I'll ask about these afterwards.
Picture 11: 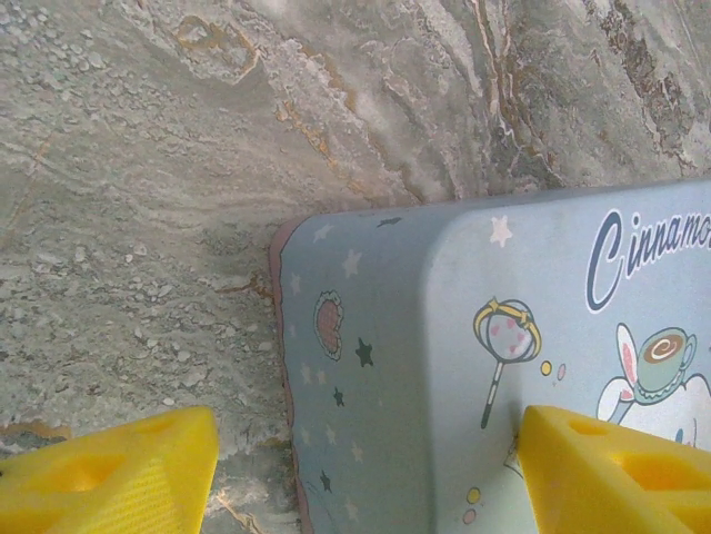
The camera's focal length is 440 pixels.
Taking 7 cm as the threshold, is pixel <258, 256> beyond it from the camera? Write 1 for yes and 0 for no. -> 1
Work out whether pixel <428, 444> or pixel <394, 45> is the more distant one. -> pixel <394, 45>
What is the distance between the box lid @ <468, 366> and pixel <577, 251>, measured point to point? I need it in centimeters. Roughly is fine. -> approx. 4 cm
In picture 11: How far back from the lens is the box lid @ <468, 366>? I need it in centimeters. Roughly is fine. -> approx. 8 cm
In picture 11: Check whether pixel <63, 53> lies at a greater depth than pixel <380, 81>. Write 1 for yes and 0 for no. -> 0
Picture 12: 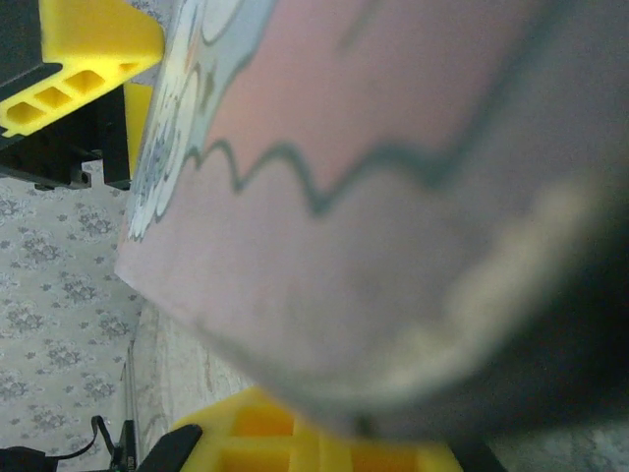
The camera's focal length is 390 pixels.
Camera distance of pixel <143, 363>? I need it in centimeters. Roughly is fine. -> approx. 50 cm
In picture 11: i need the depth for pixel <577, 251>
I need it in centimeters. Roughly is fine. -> approx. 9 cm
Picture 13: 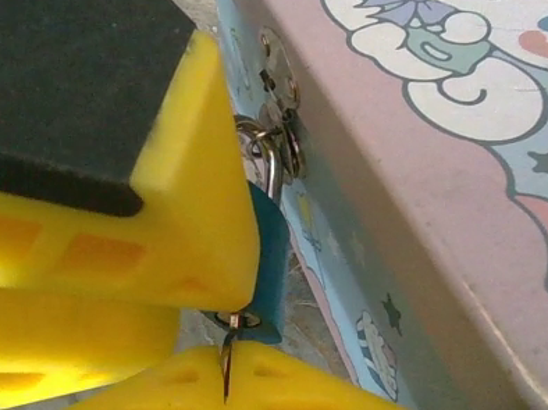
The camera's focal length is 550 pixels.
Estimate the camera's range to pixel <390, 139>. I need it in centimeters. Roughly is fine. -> approx. 9 cm
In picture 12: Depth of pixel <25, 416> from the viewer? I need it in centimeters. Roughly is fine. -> approx. 61 cm
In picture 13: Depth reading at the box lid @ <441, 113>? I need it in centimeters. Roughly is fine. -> approx. 9 cm
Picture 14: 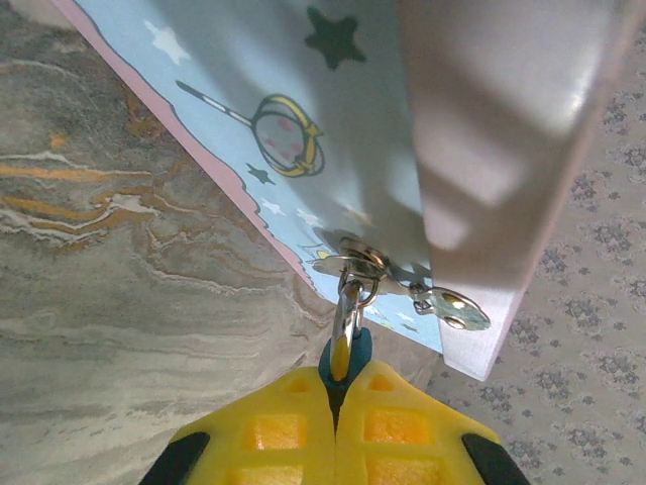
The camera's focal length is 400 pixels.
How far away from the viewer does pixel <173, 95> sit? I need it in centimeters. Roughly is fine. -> approx. 7 cm
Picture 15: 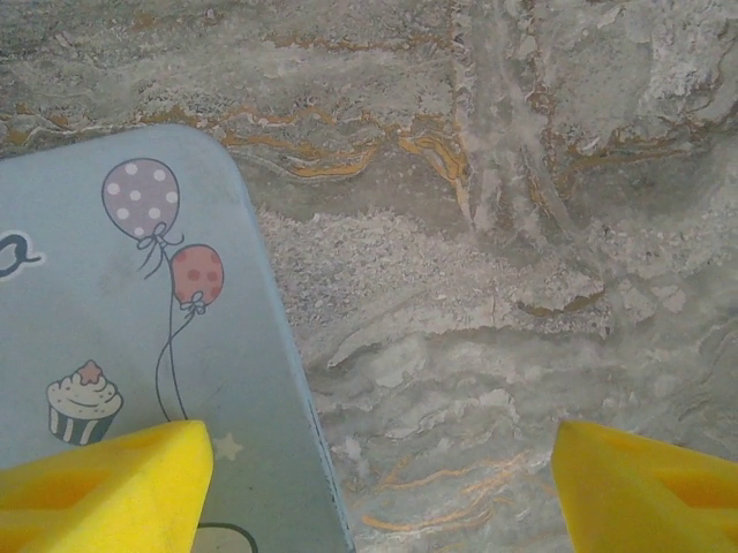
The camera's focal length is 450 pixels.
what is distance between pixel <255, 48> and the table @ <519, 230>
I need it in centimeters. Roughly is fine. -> approx. 13 cm
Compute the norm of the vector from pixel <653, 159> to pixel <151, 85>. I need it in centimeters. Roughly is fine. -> approx. 21 cm
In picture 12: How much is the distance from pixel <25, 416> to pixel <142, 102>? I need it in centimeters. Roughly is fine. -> approx. 66 cm
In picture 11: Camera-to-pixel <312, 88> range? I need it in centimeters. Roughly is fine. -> approx. 14 cm
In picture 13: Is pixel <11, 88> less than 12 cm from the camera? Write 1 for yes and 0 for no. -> 1
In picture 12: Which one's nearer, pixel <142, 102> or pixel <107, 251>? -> pixel <142, 102>
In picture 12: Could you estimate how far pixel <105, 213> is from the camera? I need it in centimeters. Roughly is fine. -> approx. 61 cm
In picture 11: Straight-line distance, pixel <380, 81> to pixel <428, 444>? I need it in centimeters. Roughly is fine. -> approx. 12 cm
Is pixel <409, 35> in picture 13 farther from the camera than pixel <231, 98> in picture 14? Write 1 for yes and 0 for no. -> 1
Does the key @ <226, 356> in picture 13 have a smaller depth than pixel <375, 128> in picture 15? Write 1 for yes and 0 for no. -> 1
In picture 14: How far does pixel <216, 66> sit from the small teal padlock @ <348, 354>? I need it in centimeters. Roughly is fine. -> approx. 6 cm
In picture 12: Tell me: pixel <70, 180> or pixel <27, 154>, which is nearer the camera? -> pixel <27, 154>
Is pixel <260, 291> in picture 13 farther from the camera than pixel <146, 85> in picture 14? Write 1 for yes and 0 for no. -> 1
